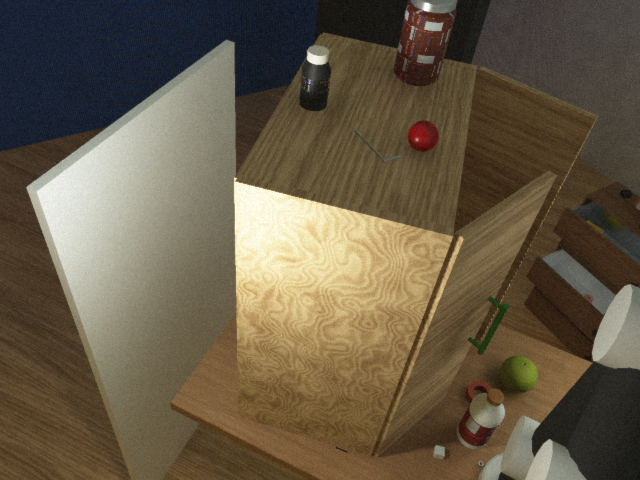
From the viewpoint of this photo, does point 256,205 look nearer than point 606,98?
Yes

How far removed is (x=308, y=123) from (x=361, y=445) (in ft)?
2.123

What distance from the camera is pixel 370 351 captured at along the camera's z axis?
35.18 inches

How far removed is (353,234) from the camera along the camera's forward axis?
72.9cm

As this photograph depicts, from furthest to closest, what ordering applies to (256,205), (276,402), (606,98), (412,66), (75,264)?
(606,98), (276,402), (75,264), (412,66), (256,205)

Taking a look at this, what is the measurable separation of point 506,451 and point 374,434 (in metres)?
0.238

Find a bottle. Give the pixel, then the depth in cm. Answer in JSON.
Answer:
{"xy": [481, 419], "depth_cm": 109.1}

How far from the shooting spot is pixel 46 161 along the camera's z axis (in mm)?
2843

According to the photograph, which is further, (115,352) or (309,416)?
(115,352)

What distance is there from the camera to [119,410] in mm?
1371

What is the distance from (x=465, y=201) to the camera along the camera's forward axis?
1.158 m

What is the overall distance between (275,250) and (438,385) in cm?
51.7

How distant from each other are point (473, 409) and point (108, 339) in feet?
2.482

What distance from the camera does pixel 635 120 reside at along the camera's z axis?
2950 mm

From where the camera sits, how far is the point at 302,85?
0.828m

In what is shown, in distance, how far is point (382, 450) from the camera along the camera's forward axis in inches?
44.45

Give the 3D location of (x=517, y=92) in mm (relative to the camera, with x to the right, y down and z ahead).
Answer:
(334, -249, 965)

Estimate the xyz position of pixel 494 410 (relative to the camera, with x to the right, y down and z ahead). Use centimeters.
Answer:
(33.0, 32.3, 108.1)
